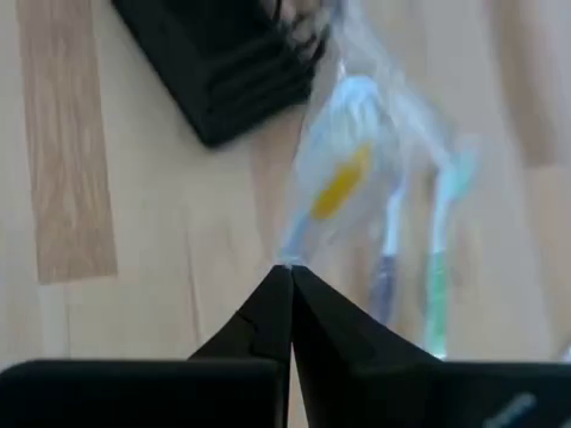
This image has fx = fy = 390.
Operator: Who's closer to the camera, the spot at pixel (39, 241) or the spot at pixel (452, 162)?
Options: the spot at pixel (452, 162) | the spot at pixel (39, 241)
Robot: the spot at pixel (39, 241)
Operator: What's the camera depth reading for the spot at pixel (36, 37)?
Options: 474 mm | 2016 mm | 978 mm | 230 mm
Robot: 230 mm
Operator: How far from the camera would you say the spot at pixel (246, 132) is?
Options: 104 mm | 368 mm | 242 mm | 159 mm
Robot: 242 mm
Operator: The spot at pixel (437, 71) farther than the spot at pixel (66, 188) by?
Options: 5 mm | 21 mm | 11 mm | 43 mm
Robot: 43 mm
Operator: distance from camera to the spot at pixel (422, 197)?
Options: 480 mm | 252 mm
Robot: 252 mm
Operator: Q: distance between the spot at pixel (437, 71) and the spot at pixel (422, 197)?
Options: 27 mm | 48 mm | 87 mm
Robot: 87 mm
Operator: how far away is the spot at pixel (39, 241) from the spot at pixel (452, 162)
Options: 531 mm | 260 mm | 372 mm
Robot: 260 mm
